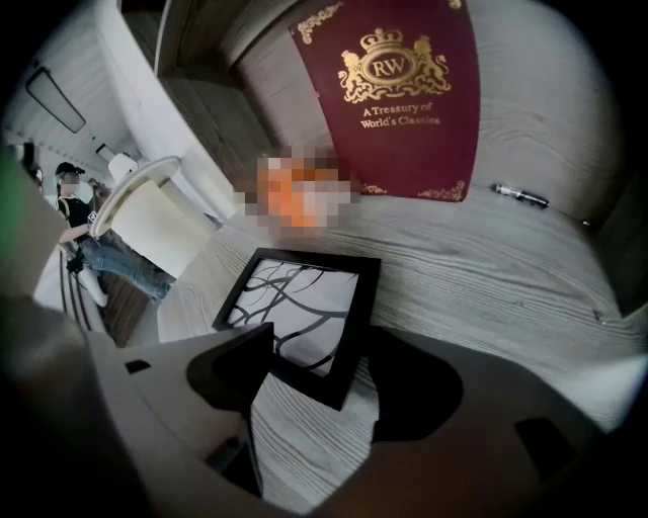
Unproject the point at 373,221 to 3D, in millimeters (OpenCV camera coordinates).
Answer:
(59, -38, 169)

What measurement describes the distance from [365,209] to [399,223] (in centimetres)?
4.9

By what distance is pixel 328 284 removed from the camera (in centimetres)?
13.5

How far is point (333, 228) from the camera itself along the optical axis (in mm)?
185

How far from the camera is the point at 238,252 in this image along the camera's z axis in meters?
0.23

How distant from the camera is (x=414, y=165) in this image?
5.37 inches

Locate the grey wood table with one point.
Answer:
(487, 272)

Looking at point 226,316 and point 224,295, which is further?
point 224,295

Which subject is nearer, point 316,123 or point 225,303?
point 225,303

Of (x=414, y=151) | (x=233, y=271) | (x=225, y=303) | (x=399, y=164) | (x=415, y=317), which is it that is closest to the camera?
(x=415, y=317)

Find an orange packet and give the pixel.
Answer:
[299,197]

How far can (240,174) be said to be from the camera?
0.889 feet

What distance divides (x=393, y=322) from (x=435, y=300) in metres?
0.04

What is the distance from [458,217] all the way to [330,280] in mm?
151

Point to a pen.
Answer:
(521, 195)

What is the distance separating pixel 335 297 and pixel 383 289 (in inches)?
1.57

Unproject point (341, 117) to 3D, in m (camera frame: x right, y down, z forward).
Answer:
(0.022, -0.149, 0.133)

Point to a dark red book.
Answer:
[400,91]

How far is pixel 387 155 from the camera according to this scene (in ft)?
0.47

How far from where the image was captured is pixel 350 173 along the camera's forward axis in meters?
0.19

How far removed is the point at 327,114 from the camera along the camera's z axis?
0.449ft
